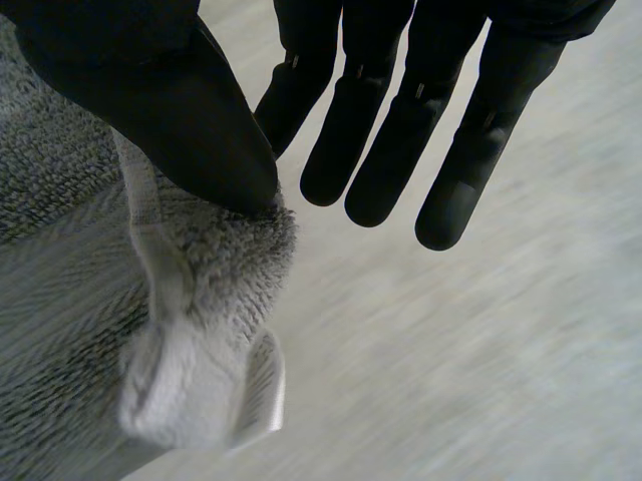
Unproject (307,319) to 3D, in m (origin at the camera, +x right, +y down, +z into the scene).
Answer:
(-0.014, 0.113, 0.547)

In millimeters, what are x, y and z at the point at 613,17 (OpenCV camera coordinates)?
(515, -383, 683)

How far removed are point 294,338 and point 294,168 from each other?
0.771 ft

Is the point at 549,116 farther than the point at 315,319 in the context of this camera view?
Yes

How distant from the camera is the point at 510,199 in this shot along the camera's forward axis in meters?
0.624

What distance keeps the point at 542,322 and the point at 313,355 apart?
0.370 m

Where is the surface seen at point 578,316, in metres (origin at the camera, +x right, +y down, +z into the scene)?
(0.422, 0.128, 0.634)

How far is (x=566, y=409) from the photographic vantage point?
619 millimetres

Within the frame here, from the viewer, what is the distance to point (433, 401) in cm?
57.5

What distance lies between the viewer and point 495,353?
60.1 centimetres

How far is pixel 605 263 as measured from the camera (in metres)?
0.650

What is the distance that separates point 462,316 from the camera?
59.5cm

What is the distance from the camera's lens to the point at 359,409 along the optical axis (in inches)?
21.75

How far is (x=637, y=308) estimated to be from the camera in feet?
2.156

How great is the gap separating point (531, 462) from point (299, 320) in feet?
1.400

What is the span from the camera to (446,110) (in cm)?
61.3

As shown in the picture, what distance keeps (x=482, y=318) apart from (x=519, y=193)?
0.207 m

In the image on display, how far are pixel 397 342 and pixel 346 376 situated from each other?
0.089 meters

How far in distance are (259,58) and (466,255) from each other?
42.0 centimetres
